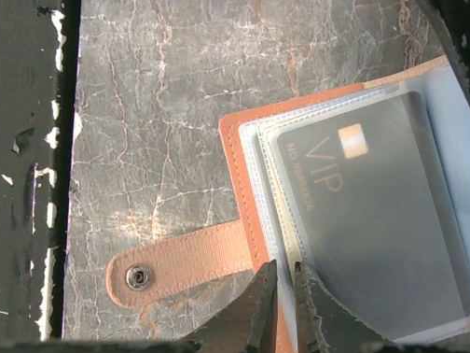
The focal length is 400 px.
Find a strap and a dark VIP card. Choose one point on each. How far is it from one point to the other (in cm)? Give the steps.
Strap: at (156, 270), depth ~ 16.3 cm
Dark VIP card: at (372, 213), depth ~ 14.8 cm
Gap across the image ~ 8.7 cm
Depth gap = 16.3 - 14.8 = 1.5 cm
Total distance = sqrt(gap across the image**2 + depth gap**2) = sqrt(8.7**2 + 1.5**2) = 8.8 cm
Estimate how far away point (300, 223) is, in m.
0.151
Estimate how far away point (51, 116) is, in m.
0.173
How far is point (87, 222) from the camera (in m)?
0.178
